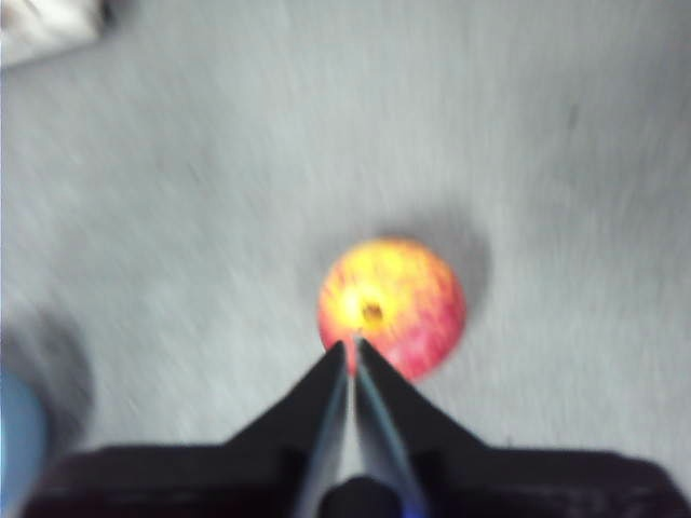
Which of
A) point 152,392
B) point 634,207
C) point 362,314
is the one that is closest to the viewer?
point 362,314

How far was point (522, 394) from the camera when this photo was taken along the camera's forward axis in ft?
0.880

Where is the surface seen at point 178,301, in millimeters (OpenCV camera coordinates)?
(-123, 31, 343)

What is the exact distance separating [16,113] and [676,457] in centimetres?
53.2

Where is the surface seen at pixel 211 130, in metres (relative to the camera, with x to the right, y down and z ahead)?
(-0.103, -0.092, 0.353)

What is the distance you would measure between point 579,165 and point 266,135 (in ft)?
0.657

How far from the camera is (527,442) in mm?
265

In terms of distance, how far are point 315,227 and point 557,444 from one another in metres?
0.188

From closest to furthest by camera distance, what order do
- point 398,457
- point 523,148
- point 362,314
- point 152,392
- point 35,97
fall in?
point 398,457, point 362,314, point 523,148, point 152,392, point 35,97

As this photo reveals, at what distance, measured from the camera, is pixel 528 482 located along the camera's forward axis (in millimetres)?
54

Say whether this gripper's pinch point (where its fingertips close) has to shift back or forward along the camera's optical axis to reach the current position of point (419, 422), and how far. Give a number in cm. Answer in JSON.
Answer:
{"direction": "back", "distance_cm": 4.7}

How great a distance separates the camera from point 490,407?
272 millimetres

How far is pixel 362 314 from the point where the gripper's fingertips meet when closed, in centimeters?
10.7

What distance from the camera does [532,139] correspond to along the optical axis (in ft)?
0.928

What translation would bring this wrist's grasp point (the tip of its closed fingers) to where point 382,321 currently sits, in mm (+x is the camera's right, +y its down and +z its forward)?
(14, 5, 102)

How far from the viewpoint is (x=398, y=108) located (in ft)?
1.018

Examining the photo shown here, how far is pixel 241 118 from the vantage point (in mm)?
346

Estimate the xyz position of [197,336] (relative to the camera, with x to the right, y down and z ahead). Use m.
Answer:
(-0.108, 0.054, 0.335)

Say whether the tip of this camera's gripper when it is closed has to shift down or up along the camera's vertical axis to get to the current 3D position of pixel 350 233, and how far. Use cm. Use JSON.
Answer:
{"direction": "up", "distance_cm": 4.1}

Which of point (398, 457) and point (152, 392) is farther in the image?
point (152, 392)

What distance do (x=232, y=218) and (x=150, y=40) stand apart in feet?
0.549

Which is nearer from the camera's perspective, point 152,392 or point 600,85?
point 600,85

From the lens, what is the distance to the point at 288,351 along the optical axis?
31.3 centimetres

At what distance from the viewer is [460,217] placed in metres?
0.290

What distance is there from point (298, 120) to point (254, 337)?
0.149m

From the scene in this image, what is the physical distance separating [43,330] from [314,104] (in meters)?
0.271
